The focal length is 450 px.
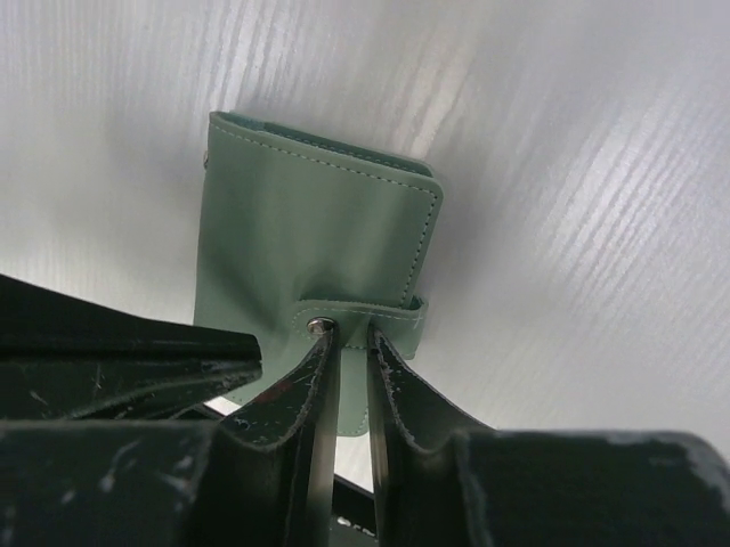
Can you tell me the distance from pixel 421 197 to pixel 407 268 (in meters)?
0.022

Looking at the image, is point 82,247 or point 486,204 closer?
point 486,204

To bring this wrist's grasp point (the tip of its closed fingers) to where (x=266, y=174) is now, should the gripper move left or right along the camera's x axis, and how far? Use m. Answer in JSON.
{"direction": "left", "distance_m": 0.027}

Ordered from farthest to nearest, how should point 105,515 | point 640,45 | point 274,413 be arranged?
point 640,45 → point 274,413 → point 105,515

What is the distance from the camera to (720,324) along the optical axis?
128 millimetres

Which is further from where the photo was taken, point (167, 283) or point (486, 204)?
point (167, 283)

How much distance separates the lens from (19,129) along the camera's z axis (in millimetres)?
174

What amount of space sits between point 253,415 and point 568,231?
0.102m

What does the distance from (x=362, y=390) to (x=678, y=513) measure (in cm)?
13.7

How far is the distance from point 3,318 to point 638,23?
0.530ft

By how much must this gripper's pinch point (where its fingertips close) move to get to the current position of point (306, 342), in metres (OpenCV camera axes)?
(-0.017, 0.002, 0.006)

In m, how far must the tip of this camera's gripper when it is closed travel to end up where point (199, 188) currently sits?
0.078

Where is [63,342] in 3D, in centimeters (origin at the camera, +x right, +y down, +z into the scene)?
(-6.8, 1.5, 10.0)

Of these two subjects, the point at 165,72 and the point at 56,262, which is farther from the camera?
the point at 56,262

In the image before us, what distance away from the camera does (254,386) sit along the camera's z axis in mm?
169

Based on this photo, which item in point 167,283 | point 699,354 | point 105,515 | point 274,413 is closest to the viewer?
point 105,515

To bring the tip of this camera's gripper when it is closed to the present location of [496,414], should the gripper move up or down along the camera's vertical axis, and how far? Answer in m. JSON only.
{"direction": "down", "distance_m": 0.029}

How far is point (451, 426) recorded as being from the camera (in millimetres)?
74

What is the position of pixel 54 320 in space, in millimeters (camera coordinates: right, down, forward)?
(-71, 10, 101)

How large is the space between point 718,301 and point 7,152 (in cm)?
25.9

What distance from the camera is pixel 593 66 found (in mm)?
115

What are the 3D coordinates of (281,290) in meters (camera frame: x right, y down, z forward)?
(-0.028, 0.004, 0.151)

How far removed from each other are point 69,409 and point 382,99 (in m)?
0.113

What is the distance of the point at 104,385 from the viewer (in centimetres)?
10.3

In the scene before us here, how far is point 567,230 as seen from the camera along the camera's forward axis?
13.1 centimetres

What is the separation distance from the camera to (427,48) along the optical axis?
124mm

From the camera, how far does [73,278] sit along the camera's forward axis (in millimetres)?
196
